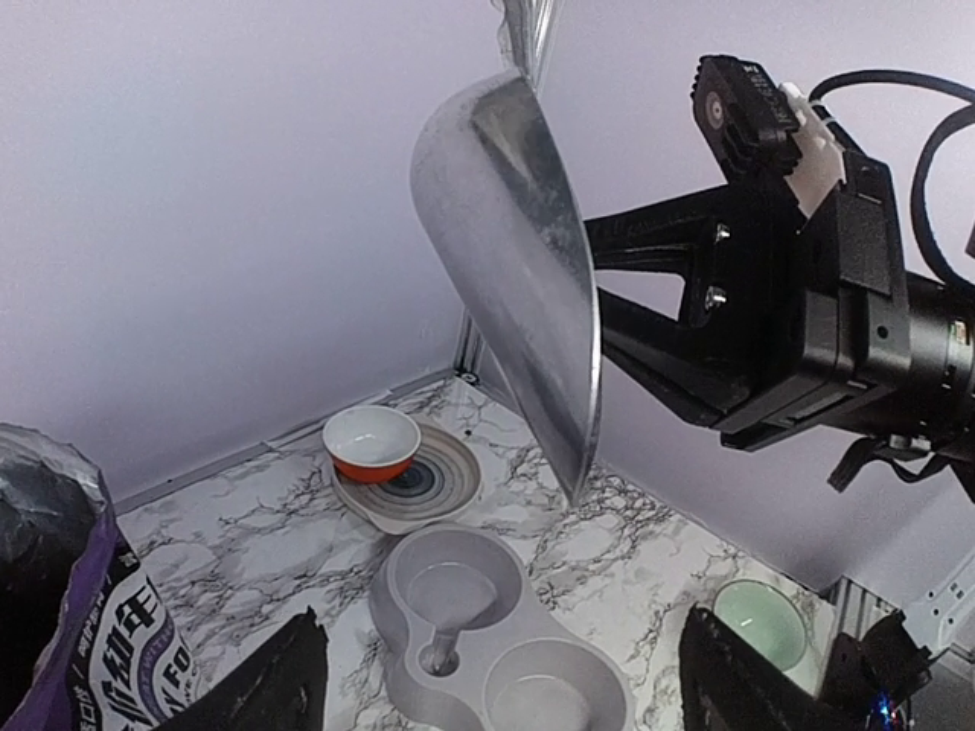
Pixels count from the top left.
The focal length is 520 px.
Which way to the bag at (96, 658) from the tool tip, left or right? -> left
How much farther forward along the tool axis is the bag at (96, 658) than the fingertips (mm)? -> 27 millimetres
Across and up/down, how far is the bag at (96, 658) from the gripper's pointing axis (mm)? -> 180 millimetres left, then 94 millimetres down
